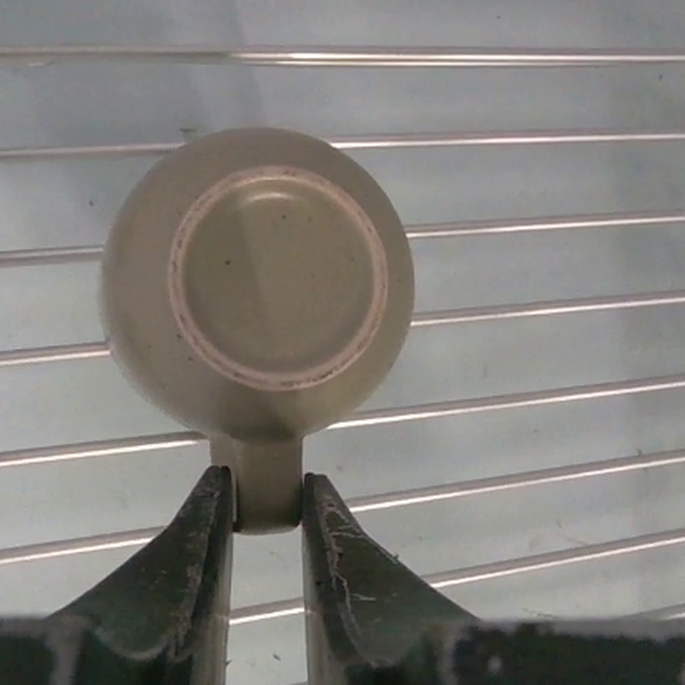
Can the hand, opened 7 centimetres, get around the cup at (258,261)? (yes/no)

Yes.

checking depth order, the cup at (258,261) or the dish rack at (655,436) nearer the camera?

The cup.

